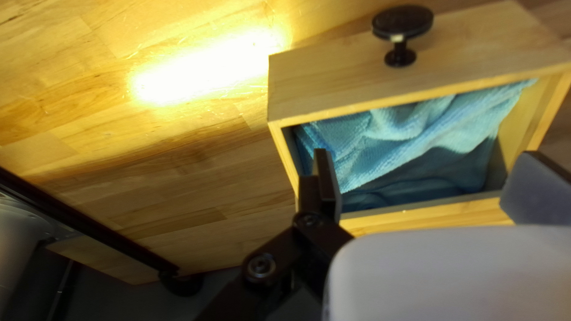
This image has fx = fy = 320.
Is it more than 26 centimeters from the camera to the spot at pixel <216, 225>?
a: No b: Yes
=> b
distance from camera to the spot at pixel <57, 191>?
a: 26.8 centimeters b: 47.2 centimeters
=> b
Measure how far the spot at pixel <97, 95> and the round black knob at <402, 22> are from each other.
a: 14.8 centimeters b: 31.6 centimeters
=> b
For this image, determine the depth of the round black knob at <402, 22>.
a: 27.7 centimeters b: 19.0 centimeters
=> b
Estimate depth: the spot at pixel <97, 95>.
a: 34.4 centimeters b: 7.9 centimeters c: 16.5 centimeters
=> a
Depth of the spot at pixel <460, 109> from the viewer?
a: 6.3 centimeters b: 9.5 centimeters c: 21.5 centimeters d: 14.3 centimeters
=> c
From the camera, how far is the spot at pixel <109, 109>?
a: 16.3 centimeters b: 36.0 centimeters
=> b
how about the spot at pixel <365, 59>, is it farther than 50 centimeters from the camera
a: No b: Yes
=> a
